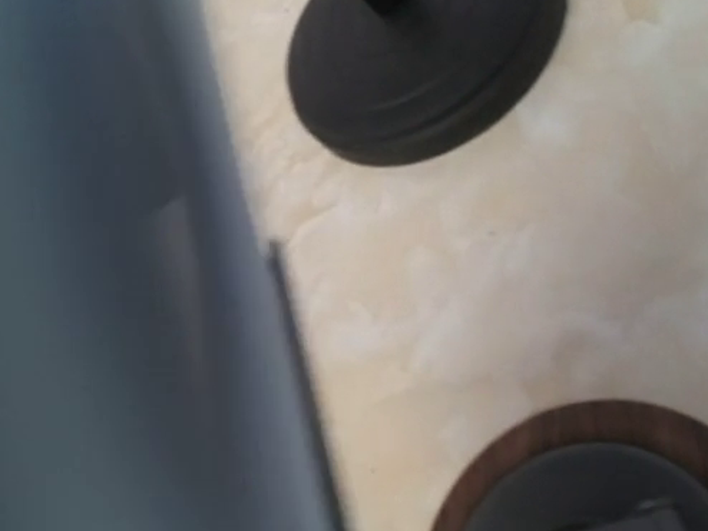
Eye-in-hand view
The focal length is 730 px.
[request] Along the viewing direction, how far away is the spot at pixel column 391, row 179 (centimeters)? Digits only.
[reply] 25
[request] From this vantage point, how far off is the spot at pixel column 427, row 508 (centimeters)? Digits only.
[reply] 20
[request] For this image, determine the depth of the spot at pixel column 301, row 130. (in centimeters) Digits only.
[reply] 28
